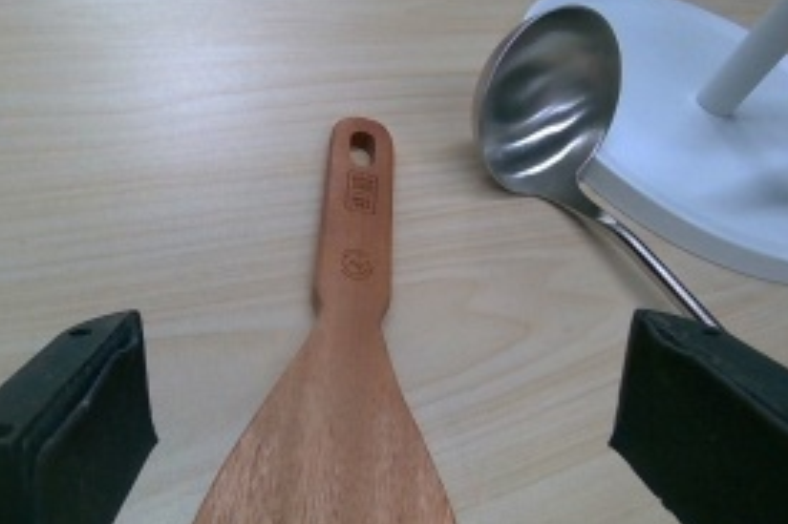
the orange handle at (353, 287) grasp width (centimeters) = 2.4
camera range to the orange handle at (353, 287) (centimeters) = 19.2
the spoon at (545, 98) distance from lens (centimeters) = 23.5
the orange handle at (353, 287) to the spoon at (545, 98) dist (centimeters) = 11.4
